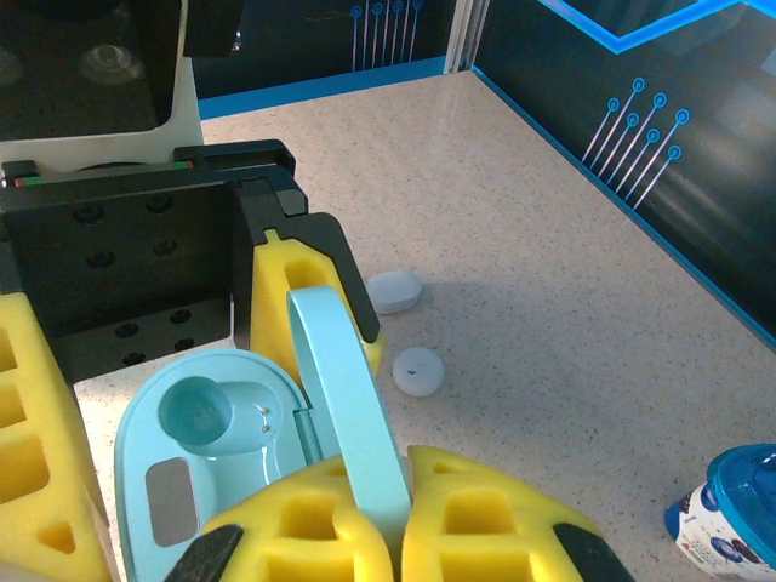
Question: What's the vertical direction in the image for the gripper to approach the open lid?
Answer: up

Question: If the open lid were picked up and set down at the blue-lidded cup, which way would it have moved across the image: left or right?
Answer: right

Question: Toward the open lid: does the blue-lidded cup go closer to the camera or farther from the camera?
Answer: closer

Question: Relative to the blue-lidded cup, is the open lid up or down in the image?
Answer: up

